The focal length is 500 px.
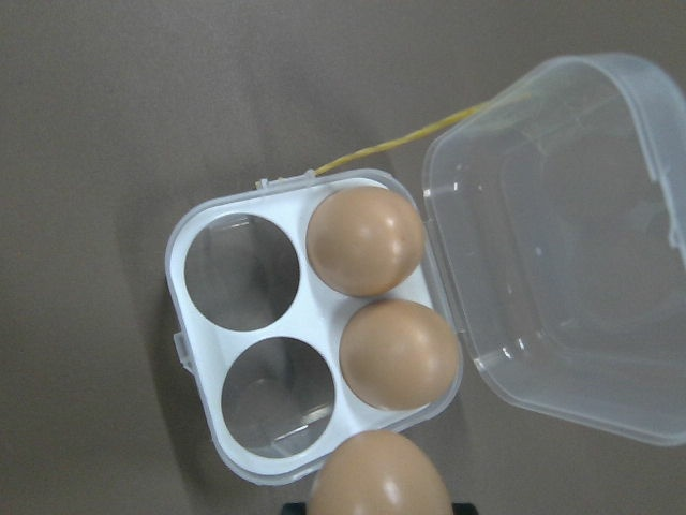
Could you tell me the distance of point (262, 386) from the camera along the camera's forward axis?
206 mm

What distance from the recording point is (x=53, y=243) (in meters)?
0.186

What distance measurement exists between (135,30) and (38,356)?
0.442 feet

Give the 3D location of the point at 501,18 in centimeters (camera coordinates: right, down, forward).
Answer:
(9.0, -13.8, 28.4)

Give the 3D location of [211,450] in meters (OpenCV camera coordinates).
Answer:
(-0.052, 0.075, 0.197)

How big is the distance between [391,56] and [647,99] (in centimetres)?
13.5

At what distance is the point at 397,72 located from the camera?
0.252 metres

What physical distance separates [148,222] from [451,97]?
166 mm

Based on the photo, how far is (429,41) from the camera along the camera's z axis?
0.861 feet

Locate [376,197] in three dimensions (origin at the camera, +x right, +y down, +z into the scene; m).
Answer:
(0.012, -0.022, 0.179)

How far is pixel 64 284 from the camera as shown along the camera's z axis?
185 millimetres

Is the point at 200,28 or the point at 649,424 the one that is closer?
the point at 649,424

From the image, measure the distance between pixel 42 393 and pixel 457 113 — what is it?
0.226 metres

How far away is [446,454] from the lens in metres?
0.237

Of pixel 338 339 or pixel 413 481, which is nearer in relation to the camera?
pixel 413 481

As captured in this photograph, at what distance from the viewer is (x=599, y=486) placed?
0.270m

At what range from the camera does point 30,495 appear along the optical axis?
173mm

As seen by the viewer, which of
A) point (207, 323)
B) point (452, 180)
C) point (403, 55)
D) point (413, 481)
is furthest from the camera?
point (403, 55)

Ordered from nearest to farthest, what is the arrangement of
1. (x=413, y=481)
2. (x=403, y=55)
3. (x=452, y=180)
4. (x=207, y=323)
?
(x=413, y=481) < (x=207, y=323) < (x=452, y=180) < (x=403, y=55)

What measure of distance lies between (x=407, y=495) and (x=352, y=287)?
73 mm

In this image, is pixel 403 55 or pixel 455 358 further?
pixel 403 55

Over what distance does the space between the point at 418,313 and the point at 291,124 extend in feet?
0.350

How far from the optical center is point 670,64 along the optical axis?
337 mm
